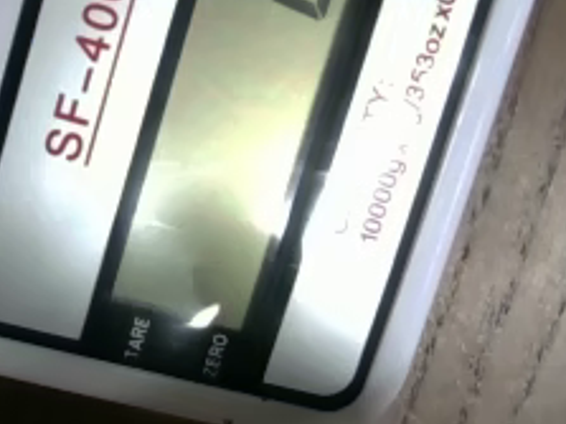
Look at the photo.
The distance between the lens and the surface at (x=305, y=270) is 10.9 cm.
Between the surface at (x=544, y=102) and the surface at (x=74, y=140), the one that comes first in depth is the surface at (x=74, y=140).
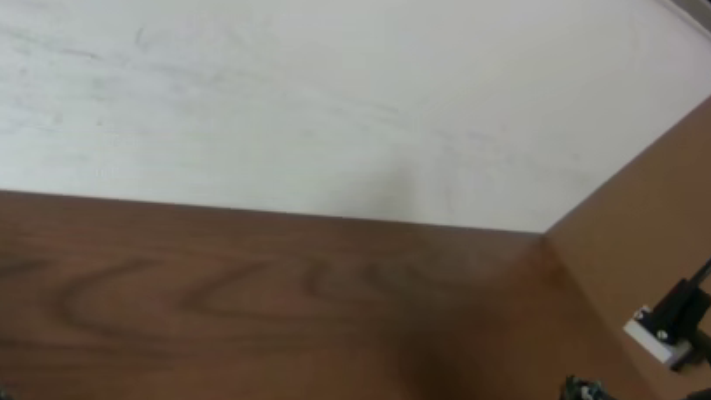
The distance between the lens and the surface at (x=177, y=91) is 41.2 cm.
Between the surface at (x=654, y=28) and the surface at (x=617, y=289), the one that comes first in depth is the surface at (x=654, y=28).
